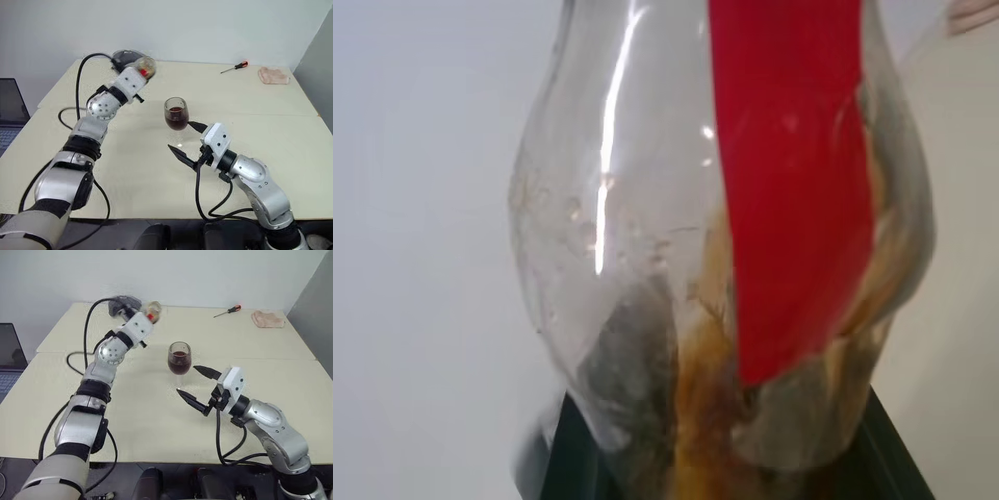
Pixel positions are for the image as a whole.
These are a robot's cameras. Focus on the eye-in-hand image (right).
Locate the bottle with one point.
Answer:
(728, 239)

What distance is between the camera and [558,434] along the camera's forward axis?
0.210ft
